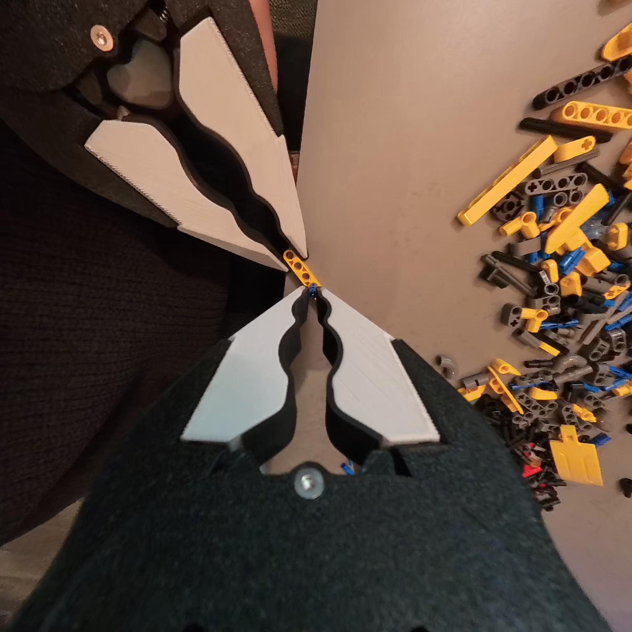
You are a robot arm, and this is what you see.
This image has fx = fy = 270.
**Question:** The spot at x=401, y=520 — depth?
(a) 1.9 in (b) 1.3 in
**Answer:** a

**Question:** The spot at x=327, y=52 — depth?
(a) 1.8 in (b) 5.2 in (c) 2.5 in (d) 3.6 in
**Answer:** b

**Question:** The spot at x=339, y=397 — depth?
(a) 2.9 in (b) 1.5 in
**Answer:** a

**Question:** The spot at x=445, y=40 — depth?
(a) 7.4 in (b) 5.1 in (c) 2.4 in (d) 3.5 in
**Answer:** b

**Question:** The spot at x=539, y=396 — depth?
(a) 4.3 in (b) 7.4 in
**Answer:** b

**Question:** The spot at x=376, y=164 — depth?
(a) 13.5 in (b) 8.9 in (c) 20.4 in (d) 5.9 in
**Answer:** d

